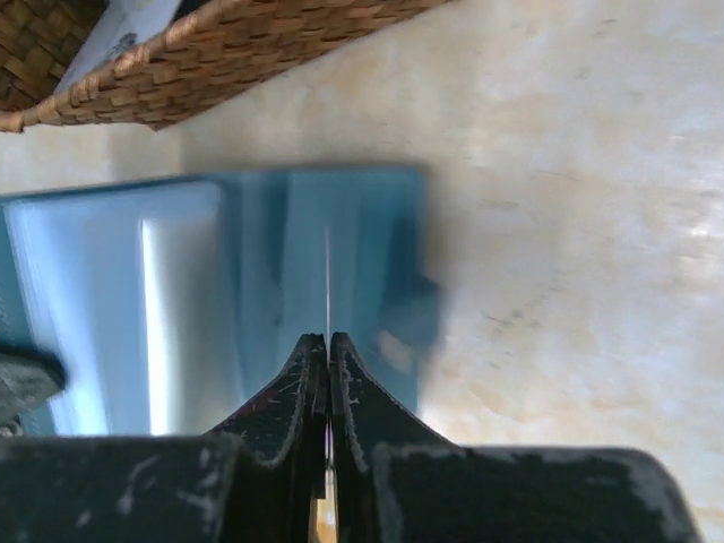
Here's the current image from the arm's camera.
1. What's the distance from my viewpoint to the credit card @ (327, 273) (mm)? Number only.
203
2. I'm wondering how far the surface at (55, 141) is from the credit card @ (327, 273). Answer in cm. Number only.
16.5
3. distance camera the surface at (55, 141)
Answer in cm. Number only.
24.6
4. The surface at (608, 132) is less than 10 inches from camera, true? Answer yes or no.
Yes.
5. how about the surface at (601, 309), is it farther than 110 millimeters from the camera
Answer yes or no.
Yes.
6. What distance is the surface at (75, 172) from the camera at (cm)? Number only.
24.7
